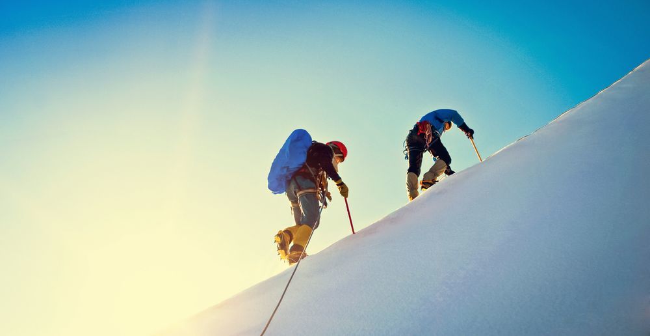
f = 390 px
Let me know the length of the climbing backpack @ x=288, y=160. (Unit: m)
Around 0.718 m long.
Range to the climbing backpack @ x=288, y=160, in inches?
About 157.8 in from the camera.
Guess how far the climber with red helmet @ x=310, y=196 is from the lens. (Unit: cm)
Its depth is about 400.9 cm.
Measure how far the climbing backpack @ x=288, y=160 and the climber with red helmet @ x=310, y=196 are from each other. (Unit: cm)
I'd say 43.3 cm.
